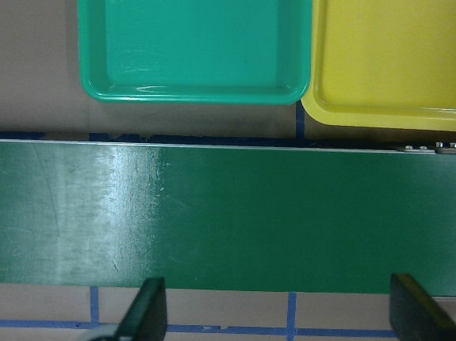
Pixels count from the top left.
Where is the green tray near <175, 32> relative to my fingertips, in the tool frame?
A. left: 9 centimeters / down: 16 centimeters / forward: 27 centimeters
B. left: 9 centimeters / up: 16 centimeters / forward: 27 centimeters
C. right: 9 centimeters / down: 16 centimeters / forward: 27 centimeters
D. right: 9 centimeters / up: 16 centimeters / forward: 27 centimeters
B
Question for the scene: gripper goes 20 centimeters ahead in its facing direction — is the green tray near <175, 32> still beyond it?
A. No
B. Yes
B
